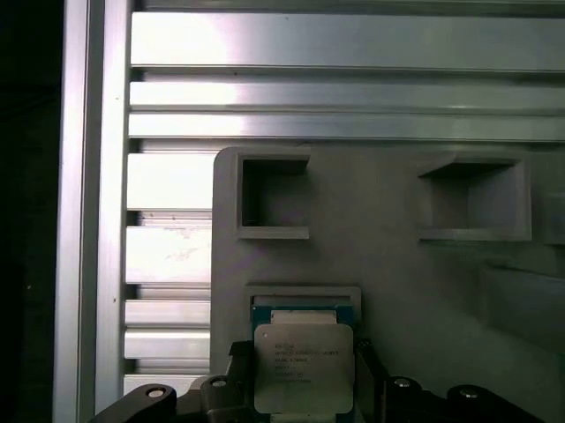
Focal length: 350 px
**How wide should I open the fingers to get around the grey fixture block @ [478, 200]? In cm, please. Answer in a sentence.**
I'd say 5 centimetres.

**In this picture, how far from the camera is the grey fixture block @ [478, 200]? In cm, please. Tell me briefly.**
About 18 centimetres from the camera.

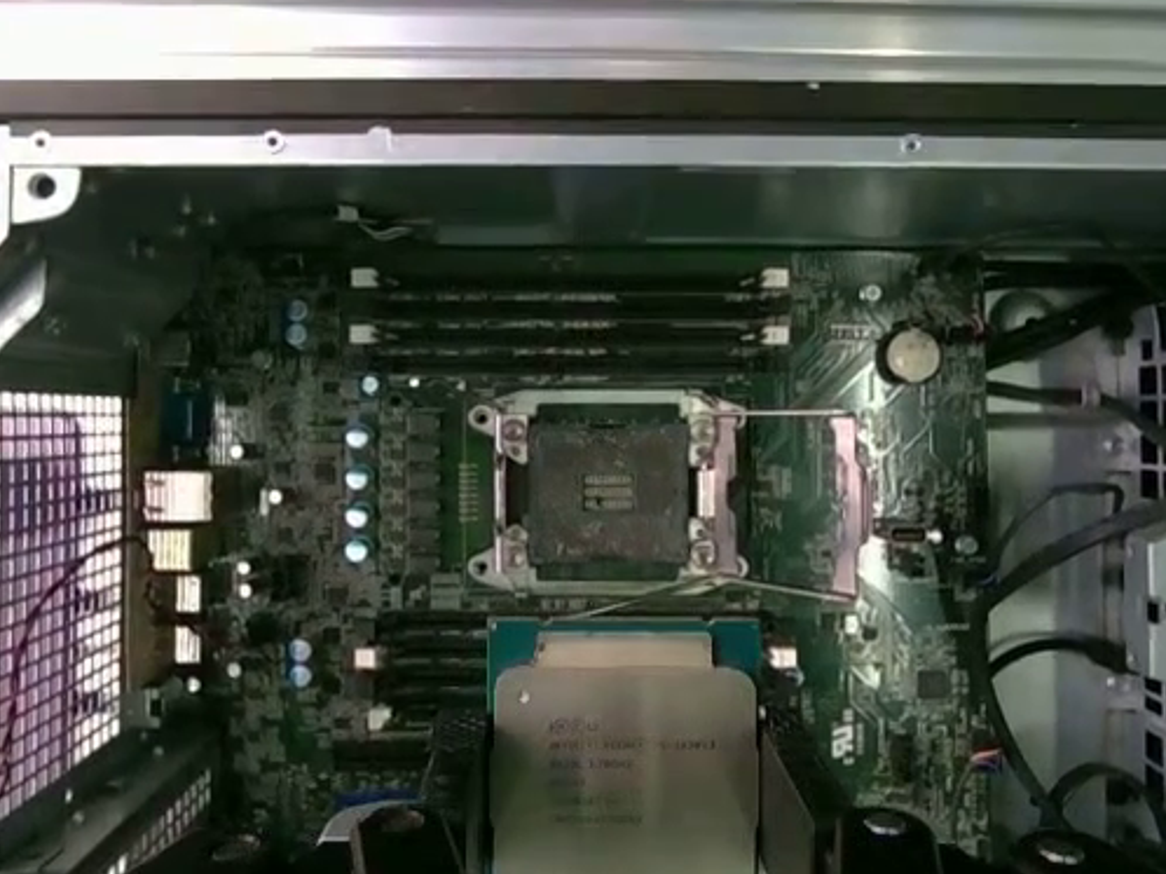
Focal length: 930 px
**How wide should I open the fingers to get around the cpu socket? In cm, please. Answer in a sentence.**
I'd say 8 centimetres.

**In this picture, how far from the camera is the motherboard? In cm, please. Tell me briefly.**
About 35 centimetres from the camera.

